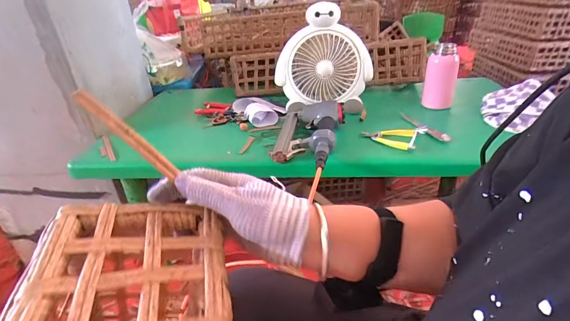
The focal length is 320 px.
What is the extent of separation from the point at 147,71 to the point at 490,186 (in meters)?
1.22

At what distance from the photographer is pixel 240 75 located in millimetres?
1080

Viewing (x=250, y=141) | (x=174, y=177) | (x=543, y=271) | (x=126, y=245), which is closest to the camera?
(x=543, y=271)

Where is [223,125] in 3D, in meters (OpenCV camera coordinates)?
(-0.172, -0.096, 0.901)

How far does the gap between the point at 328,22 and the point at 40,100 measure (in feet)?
2.50

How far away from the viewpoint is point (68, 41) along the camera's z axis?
0.81 m

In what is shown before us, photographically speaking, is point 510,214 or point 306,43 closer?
point 510,214

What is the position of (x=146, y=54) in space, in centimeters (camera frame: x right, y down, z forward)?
(-51.5, -39.4, 119.9)

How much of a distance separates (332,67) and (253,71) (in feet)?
1.10

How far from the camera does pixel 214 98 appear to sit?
3.622ft

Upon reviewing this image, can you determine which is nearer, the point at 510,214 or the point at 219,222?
the point at 510,214

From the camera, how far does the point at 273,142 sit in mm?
785

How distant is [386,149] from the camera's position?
71.9 centimetres

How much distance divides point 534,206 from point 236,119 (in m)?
0.79

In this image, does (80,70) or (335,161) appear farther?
(80,70)

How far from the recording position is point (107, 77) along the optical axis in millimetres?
968

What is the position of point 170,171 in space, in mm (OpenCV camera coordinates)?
(-102, 10, 288)

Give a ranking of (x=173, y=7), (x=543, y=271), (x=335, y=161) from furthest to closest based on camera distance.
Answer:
(x=173, y=7), (x=335, y=161), (x=543, y=271)

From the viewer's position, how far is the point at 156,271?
0.776 feet

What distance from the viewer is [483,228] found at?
24.1cm

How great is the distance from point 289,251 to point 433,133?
0.58 m

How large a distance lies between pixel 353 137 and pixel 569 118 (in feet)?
1.92

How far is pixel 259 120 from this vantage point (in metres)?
0.87
